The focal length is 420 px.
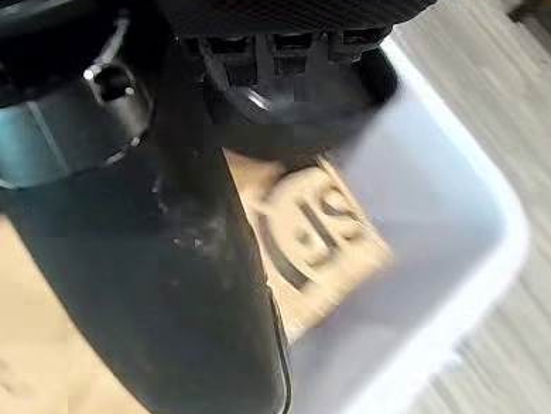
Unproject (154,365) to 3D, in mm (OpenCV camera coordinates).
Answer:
(-22, 28, 77)

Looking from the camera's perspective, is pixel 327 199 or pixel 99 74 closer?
pixel 99 74

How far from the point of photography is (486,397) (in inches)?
31.48

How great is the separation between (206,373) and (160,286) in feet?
0.080

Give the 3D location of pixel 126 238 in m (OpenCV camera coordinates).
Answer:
(-0.021, 0.004, 0.060)

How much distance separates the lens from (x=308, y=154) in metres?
0.259

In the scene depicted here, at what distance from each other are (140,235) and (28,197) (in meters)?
0.015

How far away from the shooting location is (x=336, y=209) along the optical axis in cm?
26.3

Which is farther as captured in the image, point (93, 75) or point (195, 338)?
point (195, 338)

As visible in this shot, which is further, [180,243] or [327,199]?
[327,199]

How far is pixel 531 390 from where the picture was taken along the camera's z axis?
0.843 metres

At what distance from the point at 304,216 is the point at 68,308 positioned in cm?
19.4

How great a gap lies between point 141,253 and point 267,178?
7.56 inches

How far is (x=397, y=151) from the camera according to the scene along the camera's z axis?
292 mm

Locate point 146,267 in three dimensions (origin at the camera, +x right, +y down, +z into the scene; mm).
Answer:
(-20, 9, 64)

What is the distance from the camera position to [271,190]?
25.2 centimetres

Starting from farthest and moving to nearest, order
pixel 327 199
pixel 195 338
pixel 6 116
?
pixel 327 199
pixel 195 338
pixel 6 116

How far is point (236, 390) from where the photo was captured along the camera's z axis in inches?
3.41

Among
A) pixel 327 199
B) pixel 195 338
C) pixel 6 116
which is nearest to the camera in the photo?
pixel 6 116

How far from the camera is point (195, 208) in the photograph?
6.3 cm

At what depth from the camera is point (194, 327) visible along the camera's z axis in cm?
7.3

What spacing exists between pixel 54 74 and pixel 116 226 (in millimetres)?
22

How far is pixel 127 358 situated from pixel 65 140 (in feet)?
0.140
